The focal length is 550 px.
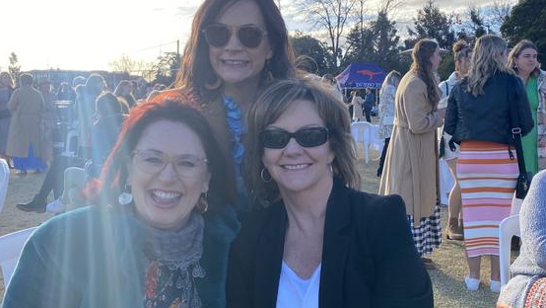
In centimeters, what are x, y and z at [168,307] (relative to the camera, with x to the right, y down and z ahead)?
(-35, 51, 184)

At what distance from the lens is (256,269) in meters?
1.96

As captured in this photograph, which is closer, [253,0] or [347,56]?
[253,0]

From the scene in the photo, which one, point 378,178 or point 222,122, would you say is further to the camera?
point 378,178

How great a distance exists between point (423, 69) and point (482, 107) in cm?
70

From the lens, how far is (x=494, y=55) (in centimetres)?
446

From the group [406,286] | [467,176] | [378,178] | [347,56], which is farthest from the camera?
[347,56]

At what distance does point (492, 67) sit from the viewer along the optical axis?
14.7 feet

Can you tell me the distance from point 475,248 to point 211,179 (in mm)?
3479

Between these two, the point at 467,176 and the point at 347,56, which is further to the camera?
the point at 347,56

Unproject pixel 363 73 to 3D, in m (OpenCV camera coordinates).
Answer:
(5.49, -4.88, 33.32)

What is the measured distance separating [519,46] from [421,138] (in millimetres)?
1531

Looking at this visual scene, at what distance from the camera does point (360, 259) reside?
1.88 m

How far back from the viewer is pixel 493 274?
469cm

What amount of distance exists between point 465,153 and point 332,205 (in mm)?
3150

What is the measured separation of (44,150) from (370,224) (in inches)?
446

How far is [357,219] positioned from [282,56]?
2.65ft

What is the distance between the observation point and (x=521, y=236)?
8.50ft

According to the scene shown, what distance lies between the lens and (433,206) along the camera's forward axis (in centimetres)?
521

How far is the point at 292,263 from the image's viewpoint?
199 centimetres

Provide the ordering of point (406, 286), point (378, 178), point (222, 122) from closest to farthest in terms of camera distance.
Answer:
point (406, 286) < point (222, 122) < point (378, 178)

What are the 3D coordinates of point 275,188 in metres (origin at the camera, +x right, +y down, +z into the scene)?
(0.01, 0.13, 2.17)

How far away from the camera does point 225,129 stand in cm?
220
